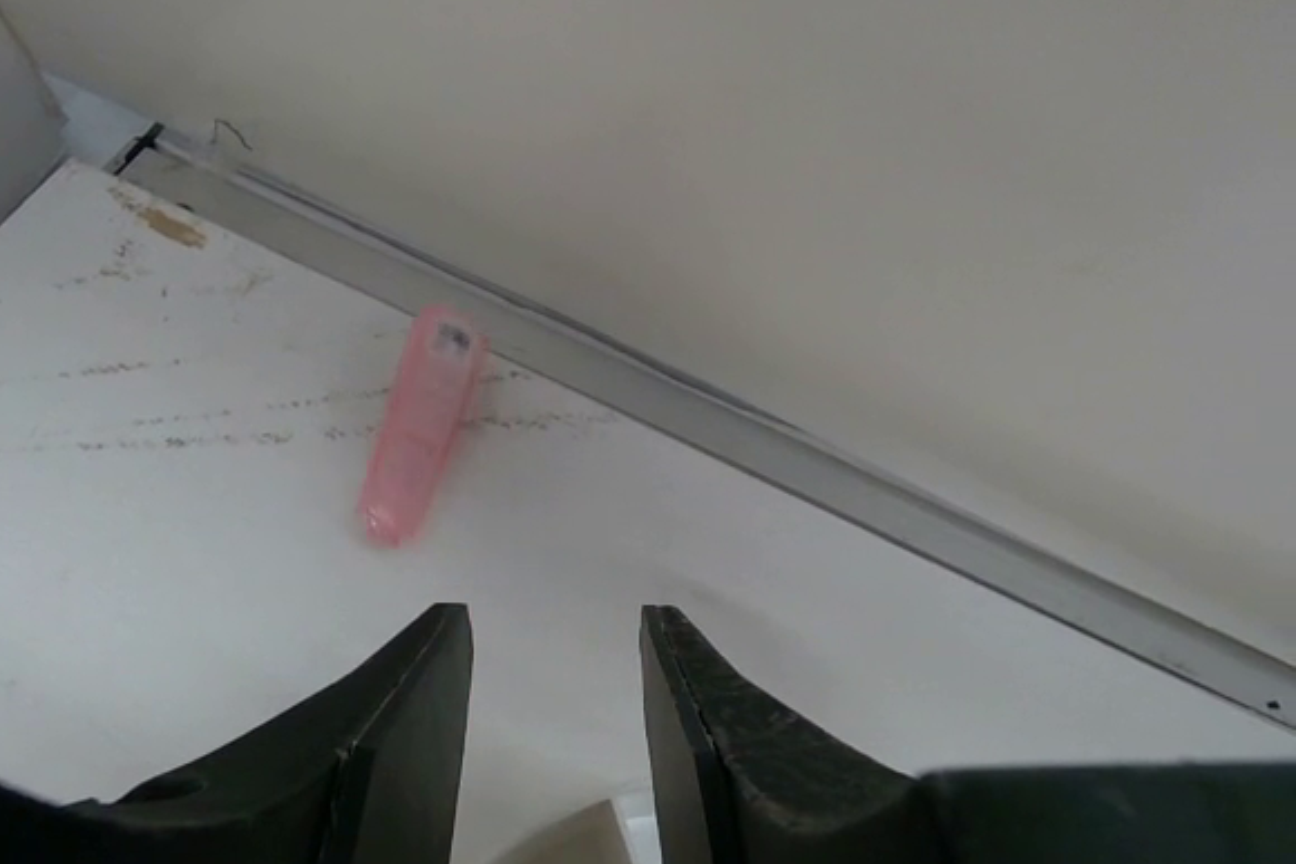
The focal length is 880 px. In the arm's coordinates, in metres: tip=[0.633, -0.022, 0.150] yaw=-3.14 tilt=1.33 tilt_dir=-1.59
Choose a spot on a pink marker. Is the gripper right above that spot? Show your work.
Pink marker: pixel (443, 356)
Going straight down, the gripper lands at: (542, 760)
Error right in the picture ≈ -0.039 m
Error up in the picture ≈ 0.145 m
Picture right, in the arm's axes = (cos(yaw), sin(yaw)) = (cos(-3.14), sin(-3.14)) = (-1.000, -0.002)
Picture up, in the arm's axes = (-sin(yaw), cos(yaw)) = (0.002, -1.000)
Move = error right × picture right + error up × picture up = -0.039 × (-1.000, -0.002) + 0.145 × (0.002, -1.000) = (0.039, -0.145) m
New position = tip + move = (0.633, -0.022) + (0.039, -0.145) = (0.672, -0.167) m
Distance to move = √(0.039² + (-0.145)²) = 0.150 m
Lined up (within 0.02 m)? 0.150 ≥ 0.02, so no
